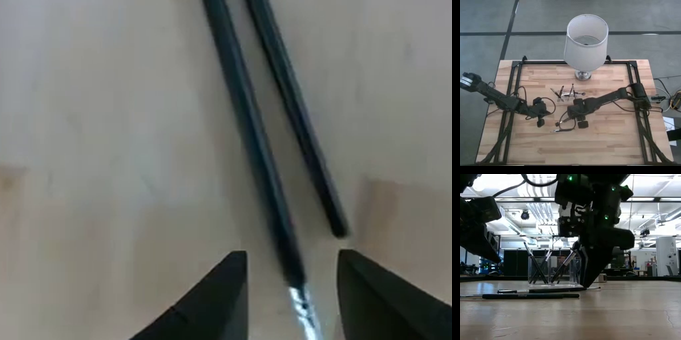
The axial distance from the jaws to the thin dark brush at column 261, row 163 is 12 mm.
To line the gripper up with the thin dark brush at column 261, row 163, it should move 10 mm left and 26 mm up.
